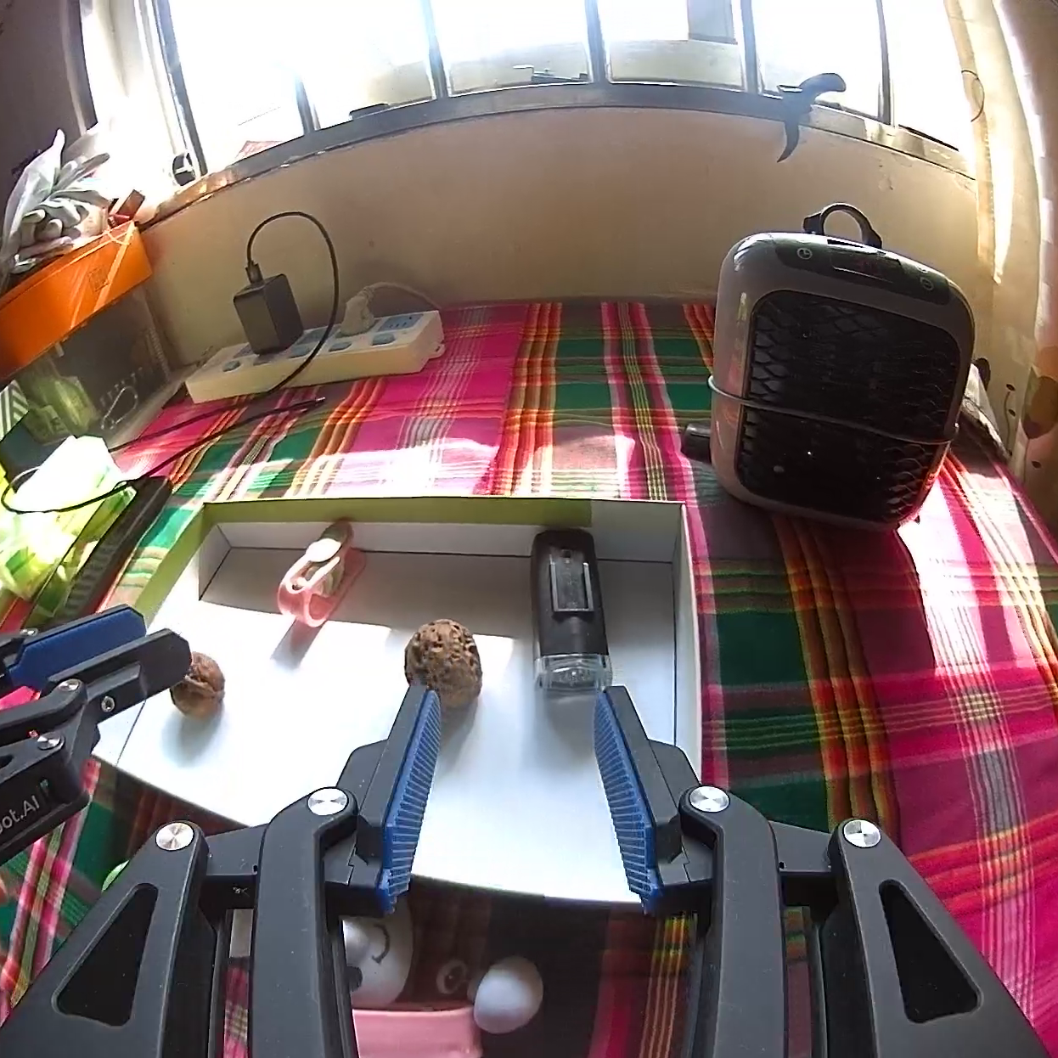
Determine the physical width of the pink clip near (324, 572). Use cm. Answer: 2.5 cm.
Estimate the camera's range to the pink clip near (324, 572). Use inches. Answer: 8.5 in.
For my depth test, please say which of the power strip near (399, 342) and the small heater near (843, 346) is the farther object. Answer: The power strip.
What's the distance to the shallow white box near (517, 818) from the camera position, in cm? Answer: 15.8 cm.
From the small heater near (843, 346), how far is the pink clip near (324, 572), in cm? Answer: 23.3 cm.
